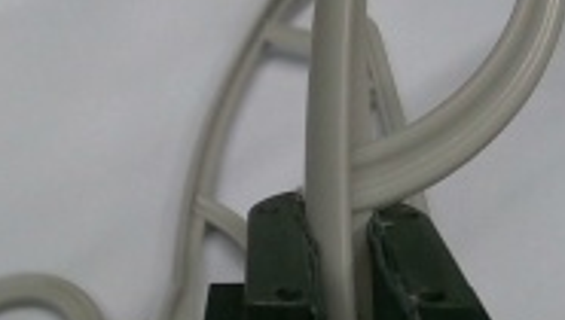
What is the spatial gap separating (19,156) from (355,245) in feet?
0.744

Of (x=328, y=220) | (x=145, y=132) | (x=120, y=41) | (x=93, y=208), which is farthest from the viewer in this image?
(x=120, y=41)

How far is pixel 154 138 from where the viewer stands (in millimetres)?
294

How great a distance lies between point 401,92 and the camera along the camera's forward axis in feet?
1.054

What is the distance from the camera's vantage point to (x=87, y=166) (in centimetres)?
28.3

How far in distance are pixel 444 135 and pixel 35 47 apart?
0.267 meters

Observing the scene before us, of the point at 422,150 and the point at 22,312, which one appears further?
the point at 22,312

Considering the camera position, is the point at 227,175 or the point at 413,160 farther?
the point at 227,175

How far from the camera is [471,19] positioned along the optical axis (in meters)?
0.357

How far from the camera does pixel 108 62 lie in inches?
12.67

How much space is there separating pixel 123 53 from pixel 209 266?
12.8cm

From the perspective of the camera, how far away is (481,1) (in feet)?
1.202

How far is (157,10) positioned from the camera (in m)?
0.346

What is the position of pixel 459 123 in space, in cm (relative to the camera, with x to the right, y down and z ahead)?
(2.9, -0.6, 11.0)

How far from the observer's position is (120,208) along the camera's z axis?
0.270 meters

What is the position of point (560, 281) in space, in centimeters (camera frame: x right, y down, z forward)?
(10.9, 4.8, 26.0)

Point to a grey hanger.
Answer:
[337, 123]
